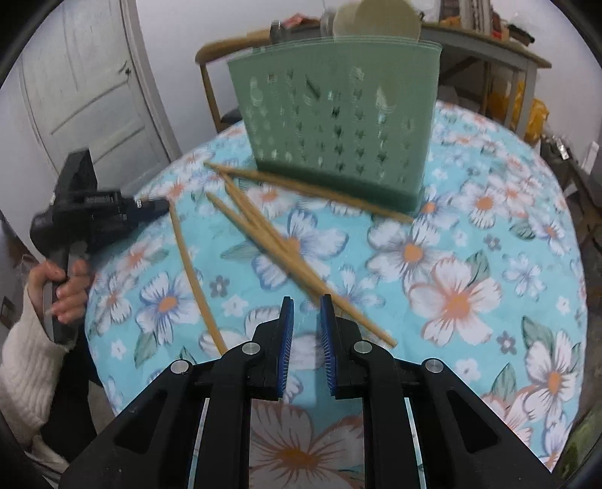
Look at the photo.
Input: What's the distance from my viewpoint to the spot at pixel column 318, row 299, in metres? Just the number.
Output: 0.134
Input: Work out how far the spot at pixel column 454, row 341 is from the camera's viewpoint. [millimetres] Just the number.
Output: 101
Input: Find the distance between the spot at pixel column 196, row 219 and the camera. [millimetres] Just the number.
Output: 204
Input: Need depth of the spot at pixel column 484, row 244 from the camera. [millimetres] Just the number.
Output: 137
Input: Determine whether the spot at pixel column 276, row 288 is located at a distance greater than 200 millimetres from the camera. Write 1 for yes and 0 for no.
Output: 0
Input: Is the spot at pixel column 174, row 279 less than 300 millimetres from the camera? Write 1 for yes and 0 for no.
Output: 1
